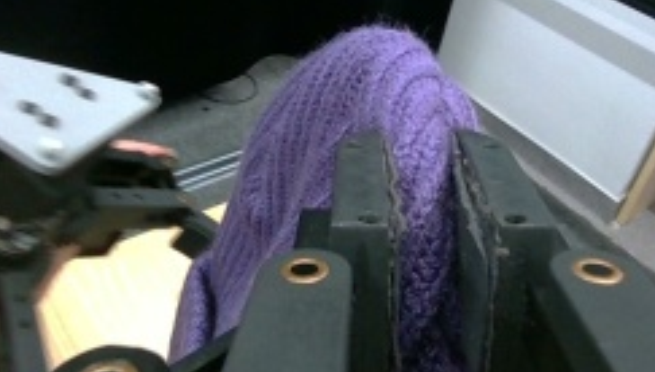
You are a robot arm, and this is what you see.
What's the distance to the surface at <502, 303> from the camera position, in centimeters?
8 cm.
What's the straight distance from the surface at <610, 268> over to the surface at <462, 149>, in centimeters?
4 cm.
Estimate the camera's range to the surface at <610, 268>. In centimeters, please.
7 cm.
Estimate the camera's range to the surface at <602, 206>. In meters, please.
1.54 m.
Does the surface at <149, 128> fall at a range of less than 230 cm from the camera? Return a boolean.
True
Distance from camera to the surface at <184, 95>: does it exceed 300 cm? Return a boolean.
False
